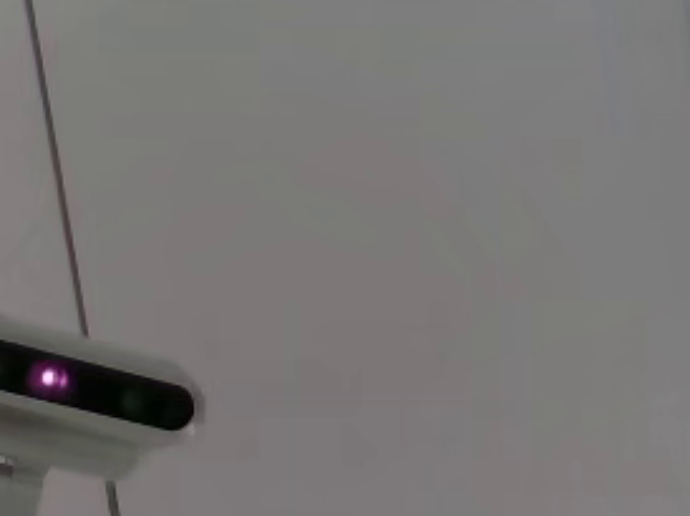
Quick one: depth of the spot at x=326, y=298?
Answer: It's roughly 92.4 cm from the lens.
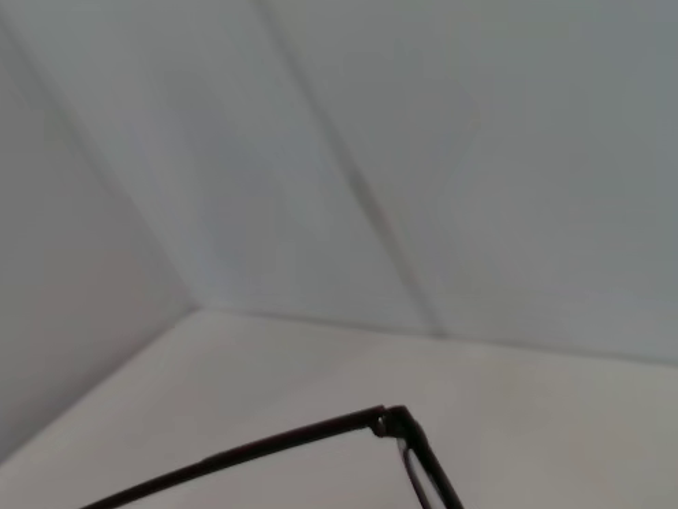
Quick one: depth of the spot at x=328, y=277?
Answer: It's roughly 74.5 cm from the lens.
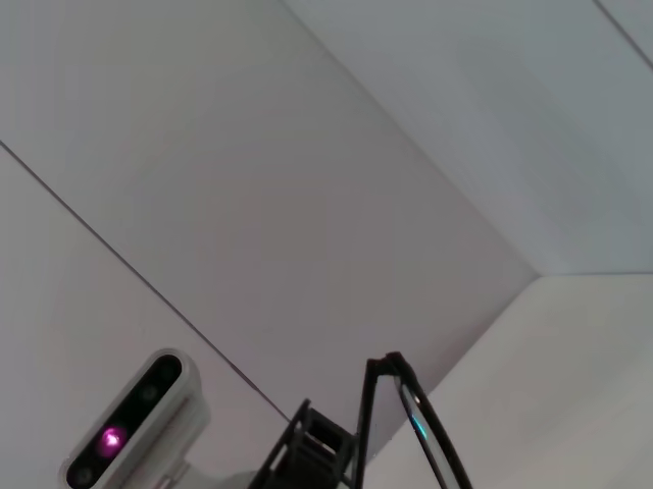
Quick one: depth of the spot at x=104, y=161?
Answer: It's roughly 81.3 cm from the lens.
